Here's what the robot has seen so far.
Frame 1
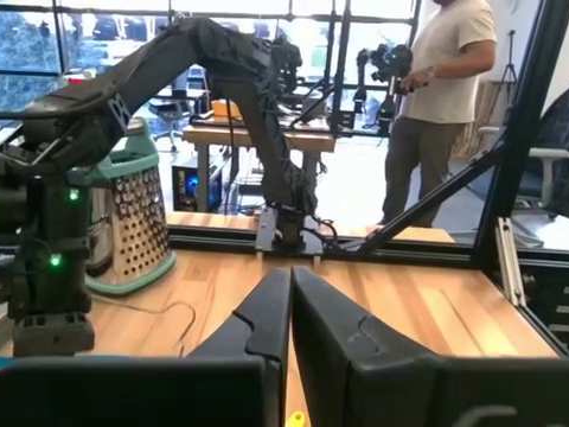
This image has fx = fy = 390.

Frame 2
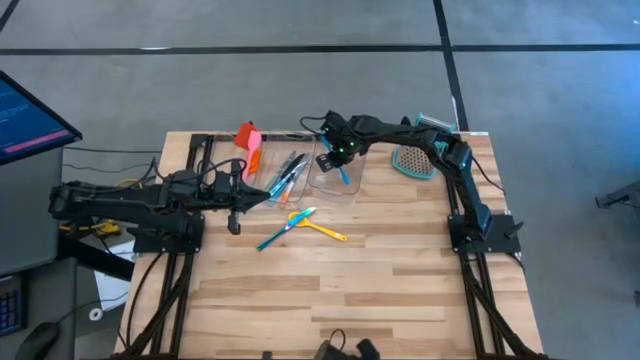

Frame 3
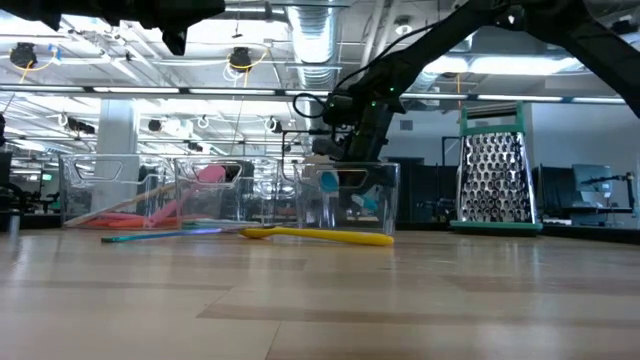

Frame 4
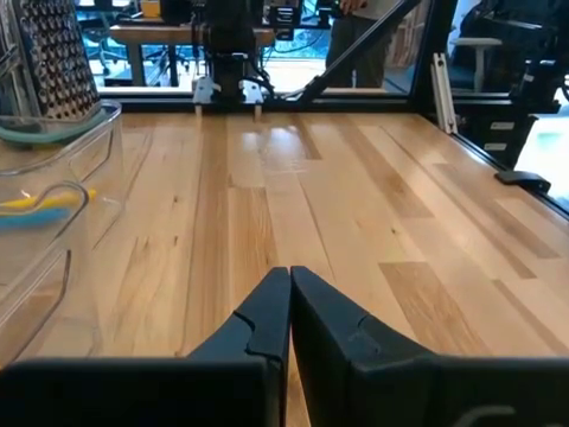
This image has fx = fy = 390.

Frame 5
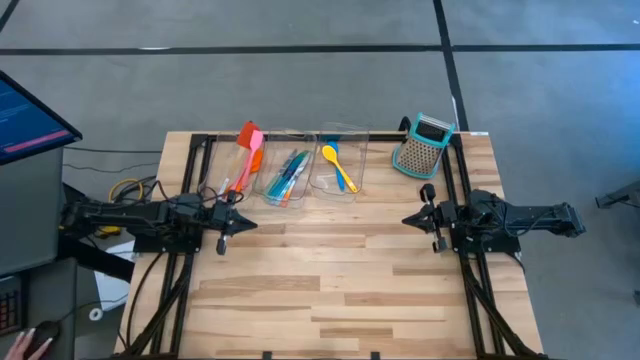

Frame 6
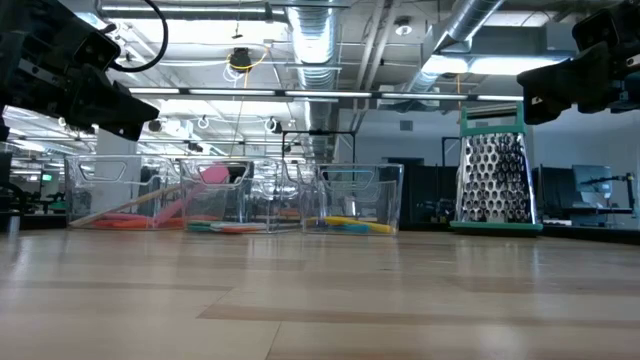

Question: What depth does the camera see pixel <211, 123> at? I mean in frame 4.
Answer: 63.5 cm

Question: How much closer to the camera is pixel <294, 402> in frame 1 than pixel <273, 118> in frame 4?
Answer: 25.7 cm

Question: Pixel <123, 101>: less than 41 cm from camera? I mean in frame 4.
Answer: no

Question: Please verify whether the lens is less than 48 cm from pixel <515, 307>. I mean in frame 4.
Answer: yes

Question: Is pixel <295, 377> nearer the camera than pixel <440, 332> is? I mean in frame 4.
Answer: yes

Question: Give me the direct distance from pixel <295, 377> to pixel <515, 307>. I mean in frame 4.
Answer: 18.7 cm

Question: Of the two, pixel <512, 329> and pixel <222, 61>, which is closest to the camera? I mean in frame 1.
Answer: pixel <222, 61>

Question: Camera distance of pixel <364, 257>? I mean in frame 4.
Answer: 35.0 cm

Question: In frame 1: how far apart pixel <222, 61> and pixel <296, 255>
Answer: 37.7 cm

